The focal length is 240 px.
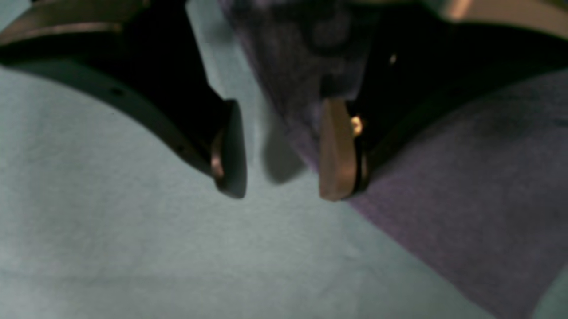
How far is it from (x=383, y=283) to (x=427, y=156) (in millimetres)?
86

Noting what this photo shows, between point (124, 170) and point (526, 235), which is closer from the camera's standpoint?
point (124, 170)

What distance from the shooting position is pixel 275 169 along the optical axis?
5.50 inches

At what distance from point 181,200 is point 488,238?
0.655 ft

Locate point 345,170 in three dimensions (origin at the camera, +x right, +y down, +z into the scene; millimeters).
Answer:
(20, 4, 78)

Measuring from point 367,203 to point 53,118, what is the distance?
179mm

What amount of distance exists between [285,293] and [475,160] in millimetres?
149

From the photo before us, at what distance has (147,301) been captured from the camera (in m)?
0.137

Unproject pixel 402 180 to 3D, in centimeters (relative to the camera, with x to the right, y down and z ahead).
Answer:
(7.5, 1.4, 15.1)

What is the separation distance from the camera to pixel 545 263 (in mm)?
167

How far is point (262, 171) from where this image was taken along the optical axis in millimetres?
139

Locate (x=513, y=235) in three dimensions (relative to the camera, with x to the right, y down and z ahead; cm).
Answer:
(15.8, 5.3, 16.5)

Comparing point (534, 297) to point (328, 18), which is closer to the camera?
point (328, 18)

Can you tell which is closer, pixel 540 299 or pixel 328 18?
pixel 328 18

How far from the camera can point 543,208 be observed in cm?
16.7

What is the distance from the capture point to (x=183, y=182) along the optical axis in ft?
0.442

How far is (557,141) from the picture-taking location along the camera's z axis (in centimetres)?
16.6

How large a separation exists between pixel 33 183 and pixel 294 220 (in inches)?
5.58

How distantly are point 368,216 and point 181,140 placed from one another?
119mm

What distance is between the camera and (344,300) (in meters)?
0.148

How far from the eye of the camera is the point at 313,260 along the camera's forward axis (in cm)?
14.6
